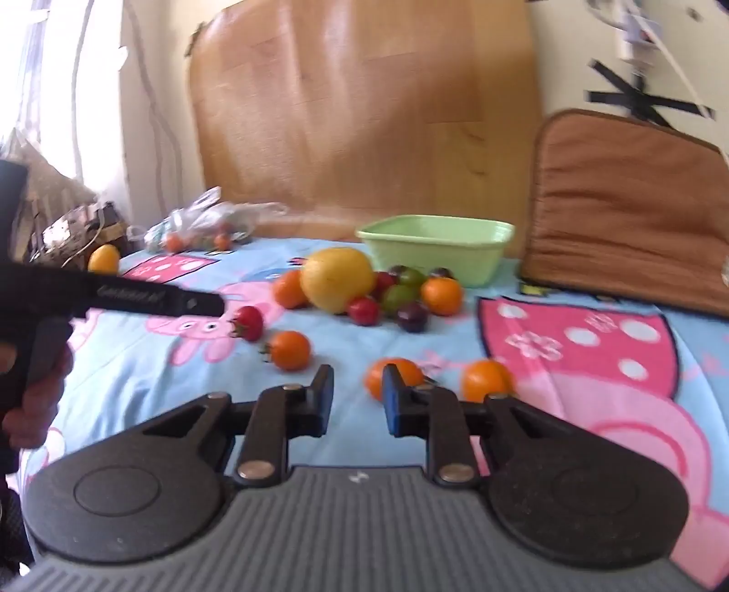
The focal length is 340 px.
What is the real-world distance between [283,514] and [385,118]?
548mm

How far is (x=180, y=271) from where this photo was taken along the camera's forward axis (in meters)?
0.49

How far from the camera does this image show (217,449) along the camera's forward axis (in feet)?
0.23

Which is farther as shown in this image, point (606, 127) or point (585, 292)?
point (606, 127)

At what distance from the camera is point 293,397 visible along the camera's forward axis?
9.7 cm

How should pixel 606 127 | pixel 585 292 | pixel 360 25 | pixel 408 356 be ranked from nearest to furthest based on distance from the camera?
pixel 408 356 → pixel 585 292 → pixel 606 127 → pixel 360 25

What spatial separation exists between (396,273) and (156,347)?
24.7cm

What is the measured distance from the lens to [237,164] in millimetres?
694

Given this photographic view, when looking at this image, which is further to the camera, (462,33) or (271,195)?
(271,195)

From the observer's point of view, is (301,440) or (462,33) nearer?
(301,440)

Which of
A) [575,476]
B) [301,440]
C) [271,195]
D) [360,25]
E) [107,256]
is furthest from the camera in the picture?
[271,195]

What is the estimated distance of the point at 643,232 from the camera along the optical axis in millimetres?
348

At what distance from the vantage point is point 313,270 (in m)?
0.29

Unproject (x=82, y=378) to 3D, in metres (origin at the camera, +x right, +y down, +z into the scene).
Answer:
(-0.250, 0.079, 0.229)

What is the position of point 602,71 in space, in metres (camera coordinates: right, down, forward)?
(0.349, -0.313, 0.304)

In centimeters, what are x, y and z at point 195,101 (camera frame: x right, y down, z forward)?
(-39.3, -47.1, 67.1)

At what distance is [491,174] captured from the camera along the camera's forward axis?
461 mm

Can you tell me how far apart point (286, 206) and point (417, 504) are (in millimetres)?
645

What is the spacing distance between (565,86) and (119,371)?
63.1 cm

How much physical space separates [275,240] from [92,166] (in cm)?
78.0

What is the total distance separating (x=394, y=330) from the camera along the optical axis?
0.28 m

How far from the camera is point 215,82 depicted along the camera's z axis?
61.9 cm

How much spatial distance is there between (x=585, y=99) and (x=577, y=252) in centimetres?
22.7
